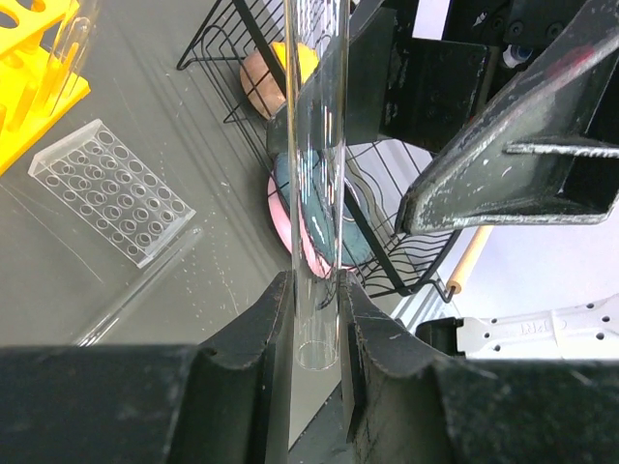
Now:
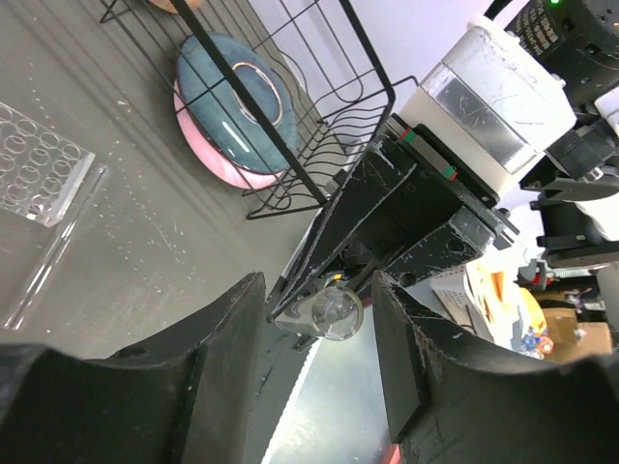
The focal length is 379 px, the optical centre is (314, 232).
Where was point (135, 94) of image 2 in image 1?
[236, 180]
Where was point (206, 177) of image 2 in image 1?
[283, 260]
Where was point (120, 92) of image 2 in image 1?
[224, 175]
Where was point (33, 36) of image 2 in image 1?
[173, 126]
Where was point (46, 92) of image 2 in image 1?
[170, 164]
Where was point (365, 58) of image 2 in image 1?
hidden
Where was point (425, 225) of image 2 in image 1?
moved
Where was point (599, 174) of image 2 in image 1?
out of view
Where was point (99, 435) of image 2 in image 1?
on the gripper
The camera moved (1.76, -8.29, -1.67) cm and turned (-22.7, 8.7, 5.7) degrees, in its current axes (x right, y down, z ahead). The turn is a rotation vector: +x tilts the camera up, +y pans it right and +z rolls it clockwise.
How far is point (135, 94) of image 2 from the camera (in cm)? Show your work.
In image 1: (236, 180)
Lens distortion: small
Without the rotation = (236, 180) rotated by (22.7, -8.7, -5.7) degrees = (142, 15)
Shift in y = 15 - 94 = -79 px
Pixels from centre = 15 - 232 = -217 px
Depth = (focal length × move down - pixels from centre × move ahead) / shift = (379 × (-8.29) - (-217) × (-1.67)) / (-79) = (-3141.91 - 362.39) / (-79) = -3504.3 / (-79) = 44.4 cm
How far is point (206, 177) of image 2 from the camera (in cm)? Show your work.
In image 1: (283, 260)
Lens distortion: small
Without the rotation = (283, 260) rotated by (22.7, -8.7, -5.7) degrees = (215, 110)
Shift in y = 110 - 177 = -67 px
Pixels from centre = 110 - 232 = -122 px
Depth = (focal length × move down - pixels from centre × move ahead) / shift = (379 × (-8.29) - (-122) × (-1.67)) / (-67) = (-3141.91 - 203.74) / (-67) = -3345.65 / (-67) = 49.9 cm
